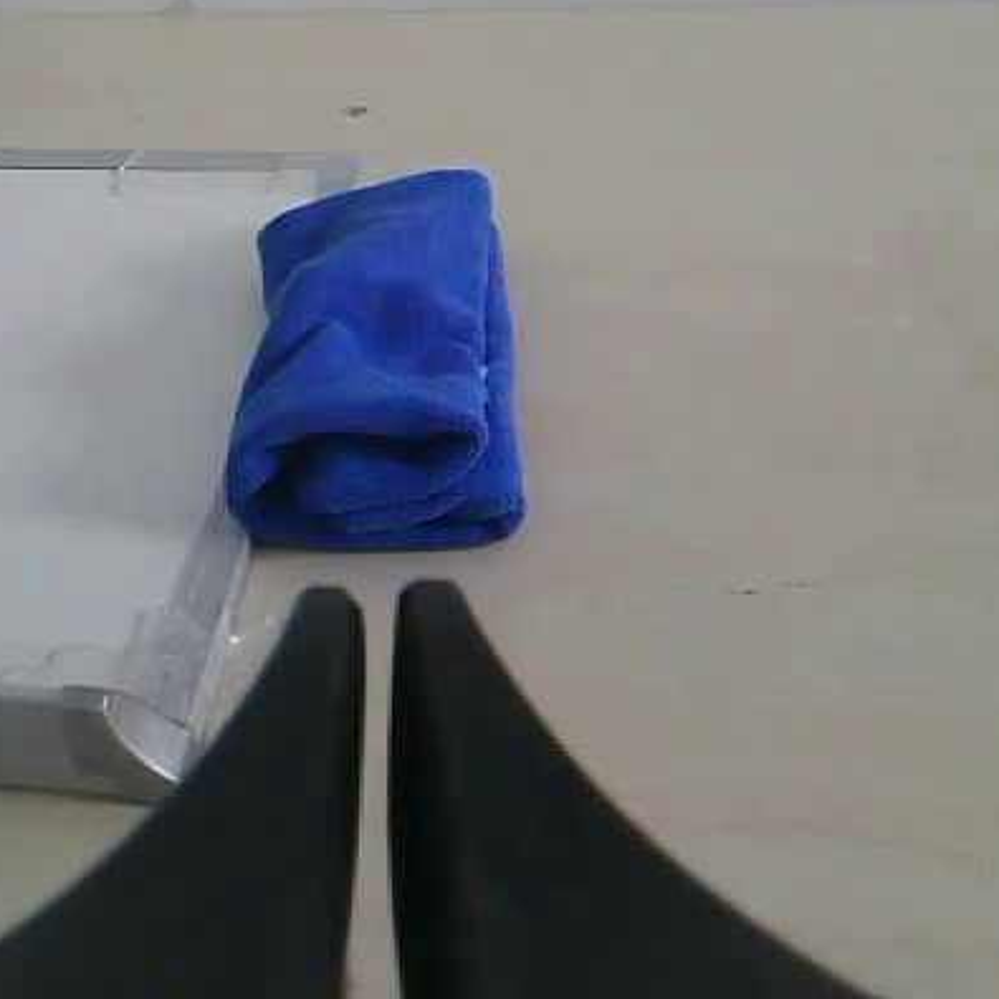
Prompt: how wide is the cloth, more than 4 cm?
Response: yes

